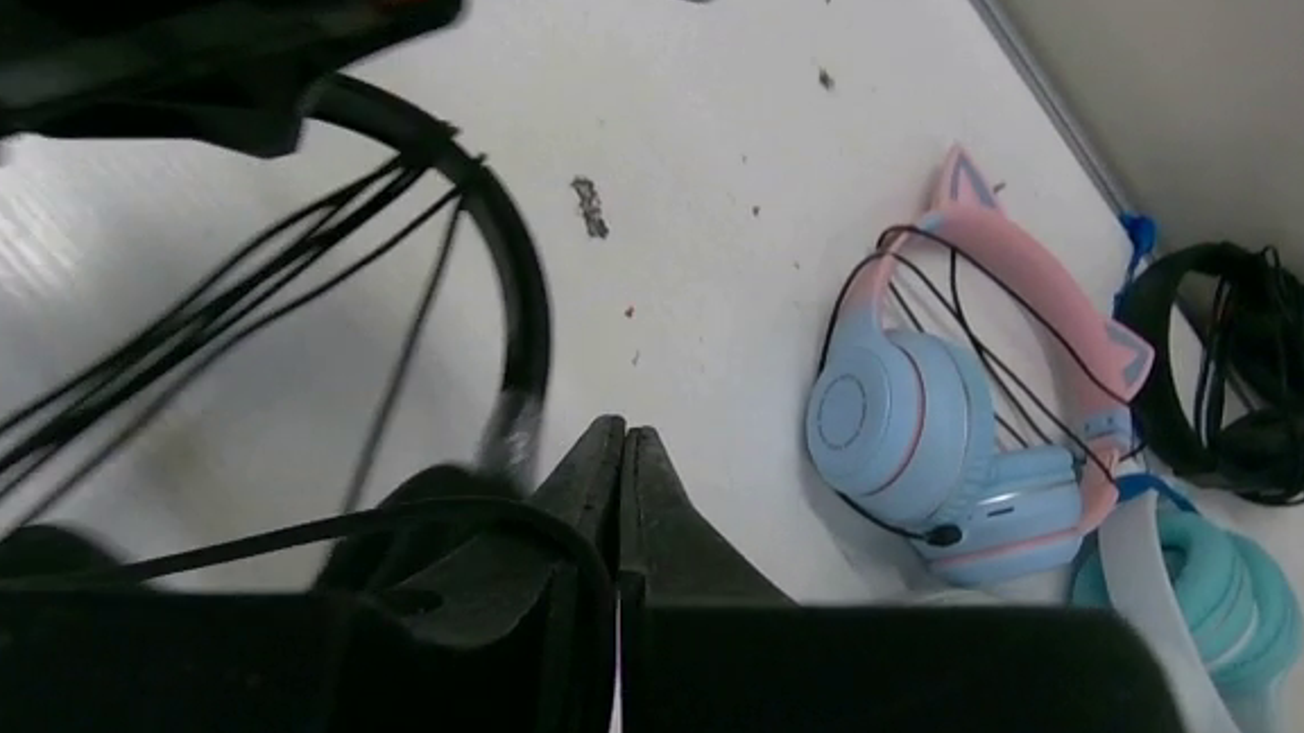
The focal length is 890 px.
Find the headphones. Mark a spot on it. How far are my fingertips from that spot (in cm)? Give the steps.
Where the fingertips would meet: pixel (620, 445), depth ≈ 14.9 cm
Headphones: pixel (899, 406), depth ≈ 36.4 cm
Forward = object depth − fingertip depth = 36.4 − 14.9 = 21.5 cm
Right of the fingertips ≈ 10.6 cm
Down from the fingertips ≈ 1.2 cm
Distance = √(forward² + right² + down²) = √(21.5² + 10.6² + 1.2²) = 24.0 cm
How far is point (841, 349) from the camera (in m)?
0.406
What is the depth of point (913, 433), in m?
0.361
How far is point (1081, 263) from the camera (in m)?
0.550
